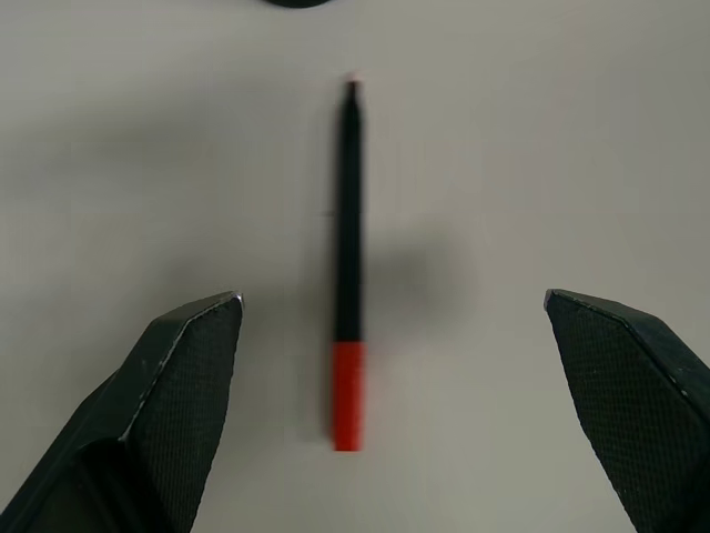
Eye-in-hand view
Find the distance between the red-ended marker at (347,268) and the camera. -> Around 15.0 cm.
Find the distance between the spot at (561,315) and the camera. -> Around 9.4 cm.
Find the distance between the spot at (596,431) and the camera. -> Around 8.1 cm.
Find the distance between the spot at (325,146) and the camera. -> Around 16.3 cm.
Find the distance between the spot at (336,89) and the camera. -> Around 16.8 cm.
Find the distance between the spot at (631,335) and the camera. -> Around 7.1 cm.
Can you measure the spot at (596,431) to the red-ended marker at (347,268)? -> Around 8.9 cm.
